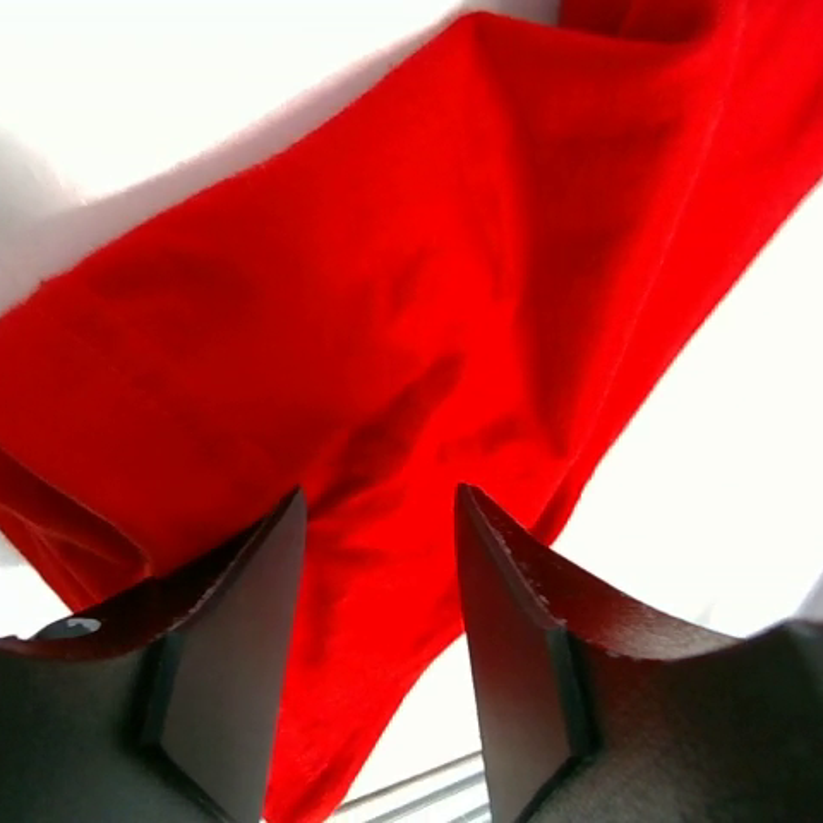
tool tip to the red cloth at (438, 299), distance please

0.049 metres

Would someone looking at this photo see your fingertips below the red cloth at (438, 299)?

yes

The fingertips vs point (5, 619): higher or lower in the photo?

higher

